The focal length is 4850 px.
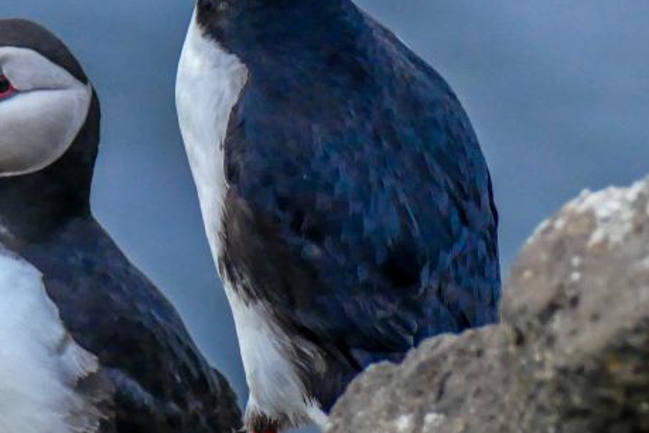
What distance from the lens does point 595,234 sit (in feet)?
15.2

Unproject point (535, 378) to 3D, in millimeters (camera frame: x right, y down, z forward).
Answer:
(204, 157, 4700)

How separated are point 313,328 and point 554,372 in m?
5.66

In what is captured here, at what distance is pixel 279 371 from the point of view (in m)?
10.3

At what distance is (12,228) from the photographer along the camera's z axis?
35.2ft

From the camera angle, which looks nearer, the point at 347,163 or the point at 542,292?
the point at 542,292

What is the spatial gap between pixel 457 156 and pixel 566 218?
18.9 feet

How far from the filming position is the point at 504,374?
5.15 metres

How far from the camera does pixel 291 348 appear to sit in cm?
1029

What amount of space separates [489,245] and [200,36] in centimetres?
82

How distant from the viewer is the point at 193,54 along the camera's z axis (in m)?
10.7

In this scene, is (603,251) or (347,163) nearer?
(603,251)

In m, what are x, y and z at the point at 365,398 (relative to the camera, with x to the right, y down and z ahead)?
(0.05, 0.22, 5.76)

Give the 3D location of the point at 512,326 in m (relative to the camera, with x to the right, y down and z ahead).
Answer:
(0.19, 0.11, 4.89)

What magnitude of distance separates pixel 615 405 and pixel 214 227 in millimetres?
6035

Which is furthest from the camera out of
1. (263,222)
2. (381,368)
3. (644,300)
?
(263,222)

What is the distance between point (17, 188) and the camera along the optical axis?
1081cm

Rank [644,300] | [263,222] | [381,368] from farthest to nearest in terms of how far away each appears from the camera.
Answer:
[263,222], [381,368], [644,300]

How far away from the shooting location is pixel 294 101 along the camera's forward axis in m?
10.3

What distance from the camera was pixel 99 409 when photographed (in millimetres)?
10519

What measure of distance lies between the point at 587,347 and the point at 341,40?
6.21 metres

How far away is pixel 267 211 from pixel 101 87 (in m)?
9.75
